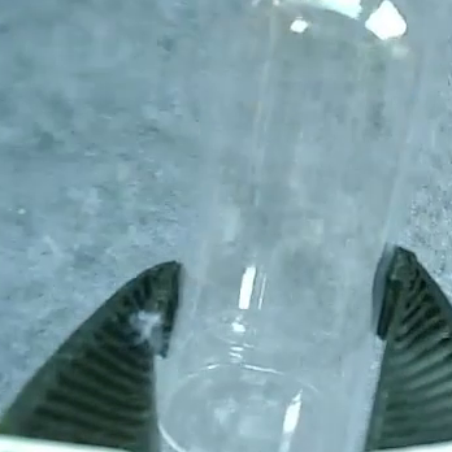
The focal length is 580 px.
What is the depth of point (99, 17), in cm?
19.7
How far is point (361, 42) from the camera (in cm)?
21.5
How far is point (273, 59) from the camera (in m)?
0.210
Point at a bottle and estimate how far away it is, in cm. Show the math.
Position in the image: (312, 86)
Endpoints: (206, 150), (398, 178)
Size in the image = √((398 − 206)² + (178 − 150)²) = 194 px
Actual size ≈ 7.3 cm
Distance = focal length × actual size ÷ size in the image = 580 × 7.3 ÷ 194 = 21.8 cm
